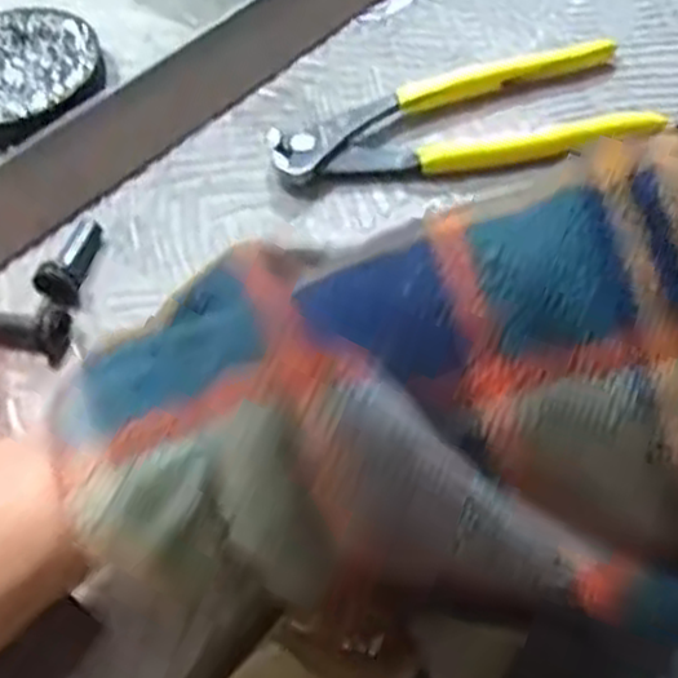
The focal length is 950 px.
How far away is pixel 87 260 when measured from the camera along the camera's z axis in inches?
15.34

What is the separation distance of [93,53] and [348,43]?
0.411 ft

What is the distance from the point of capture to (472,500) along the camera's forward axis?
0.247 meters

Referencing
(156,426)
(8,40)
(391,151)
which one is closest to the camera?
(156,426)

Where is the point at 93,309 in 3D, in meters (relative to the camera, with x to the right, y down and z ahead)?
(-0.097, -0.012, 0.378)

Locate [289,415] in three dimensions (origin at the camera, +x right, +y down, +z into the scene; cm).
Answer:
(-1.2, 1.9, 23.6)

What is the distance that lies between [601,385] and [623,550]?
0.176 ft

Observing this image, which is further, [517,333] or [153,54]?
[153,54]

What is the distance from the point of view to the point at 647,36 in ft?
1.476

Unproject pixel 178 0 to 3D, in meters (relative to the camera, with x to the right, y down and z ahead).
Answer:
(-0.086, -0.182, 0.501)

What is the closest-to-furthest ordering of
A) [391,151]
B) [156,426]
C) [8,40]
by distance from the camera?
[156,426], [391,151], [8,40]

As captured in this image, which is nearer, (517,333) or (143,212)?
(517,333)

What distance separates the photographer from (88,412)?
0.796 ft

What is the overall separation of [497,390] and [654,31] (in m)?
0.284

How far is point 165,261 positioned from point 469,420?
186mm

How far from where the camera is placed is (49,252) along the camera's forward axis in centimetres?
39.3

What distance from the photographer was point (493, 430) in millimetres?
249

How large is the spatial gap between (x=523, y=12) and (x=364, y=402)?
0.307 metres

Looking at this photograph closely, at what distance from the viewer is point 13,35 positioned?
0.469 metres

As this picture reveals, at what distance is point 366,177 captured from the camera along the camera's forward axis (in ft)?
1.328

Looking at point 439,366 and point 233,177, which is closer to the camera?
point 439,366

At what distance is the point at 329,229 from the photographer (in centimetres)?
39.5

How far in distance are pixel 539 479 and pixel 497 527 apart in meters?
0.019
